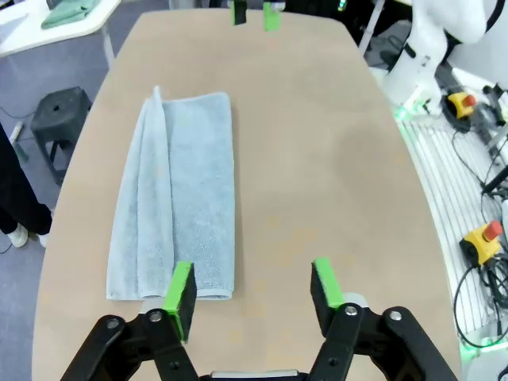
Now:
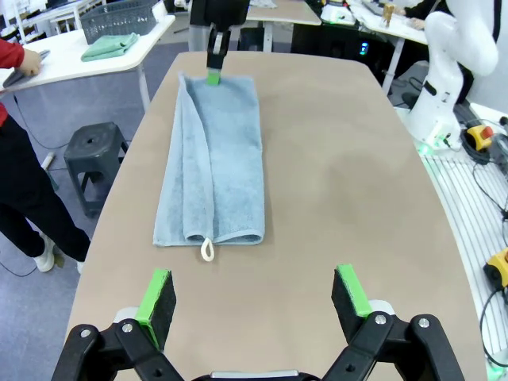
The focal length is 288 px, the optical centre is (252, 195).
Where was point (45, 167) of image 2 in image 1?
[14, 139]
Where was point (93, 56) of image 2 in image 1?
[53, 23]
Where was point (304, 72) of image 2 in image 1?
[275, 31]
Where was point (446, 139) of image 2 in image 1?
[425, 104]
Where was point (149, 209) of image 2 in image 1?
[107, 191]
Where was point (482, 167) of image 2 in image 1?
[462, 135]
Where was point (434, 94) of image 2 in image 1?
[414, 56]
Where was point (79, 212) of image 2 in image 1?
[50, 181]
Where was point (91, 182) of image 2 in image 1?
[61, 149]
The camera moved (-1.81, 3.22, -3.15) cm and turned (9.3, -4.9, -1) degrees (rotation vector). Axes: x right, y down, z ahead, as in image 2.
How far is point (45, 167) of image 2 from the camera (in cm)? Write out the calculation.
Same point in image 1: (14, 139)
Lens distortion: too large to triangulate
Estimated depth ≈ 164.9 cm
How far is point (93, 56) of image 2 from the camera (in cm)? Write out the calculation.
Same point in image 1: (53, 23)
Lens distortion: too large to triangulate
Estimated depth ≈ 81.4 cm
